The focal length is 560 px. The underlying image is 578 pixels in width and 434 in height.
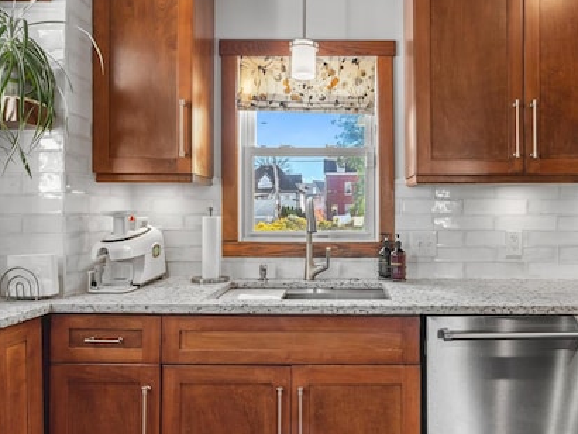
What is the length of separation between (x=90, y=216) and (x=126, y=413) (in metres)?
0.94

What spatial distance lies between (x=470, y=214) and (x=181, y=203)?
1.49 metres

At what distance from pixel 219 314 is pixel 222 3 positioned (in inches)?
67.2

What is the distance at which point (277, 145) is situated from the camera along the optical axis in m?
3.05

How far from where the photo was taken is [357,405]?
216 cm

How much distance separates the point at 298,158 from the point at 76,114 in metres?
1.09

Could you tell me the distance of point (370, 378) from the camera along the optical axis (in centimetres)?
215

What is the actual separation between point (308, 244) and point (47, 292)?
116 cm

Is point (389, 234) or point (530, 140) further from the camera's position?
point (389, 234)

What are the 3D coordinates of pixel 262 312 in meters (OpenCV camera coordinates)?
(-0.10, 0.37, 2.19)

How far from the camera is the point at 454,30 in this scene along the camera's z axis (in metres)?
2.47

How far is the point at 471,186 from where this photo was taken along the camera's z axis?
282cm

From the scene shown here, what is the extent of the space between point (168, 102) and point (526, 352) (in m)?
1.87

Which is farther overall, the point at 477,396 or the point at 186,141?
the point at 186,141

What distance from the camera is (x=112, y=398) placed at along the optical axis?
226 cm

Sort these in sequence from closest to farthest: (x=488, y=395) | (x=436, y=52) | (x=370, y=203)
(x=488, y=395)
(x=436, y=52)
(x=370, y=203)

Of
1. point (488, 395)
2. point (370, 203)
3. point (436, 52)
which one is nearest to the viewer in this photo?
point (488, 395)

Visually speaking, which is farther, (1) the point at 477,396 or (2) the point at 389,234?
(2) the point at 389,234

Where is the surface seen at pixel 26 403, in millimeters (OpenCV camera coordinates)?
(-942, 676, 2148)

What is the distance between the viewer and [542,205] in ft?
9.15

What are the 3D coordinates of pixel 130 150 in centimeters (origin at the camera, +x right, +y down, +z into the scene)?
(-71, -30, 265)

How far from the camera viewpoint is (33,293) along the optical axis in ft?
7.74

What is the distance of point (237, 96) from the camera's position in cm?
303
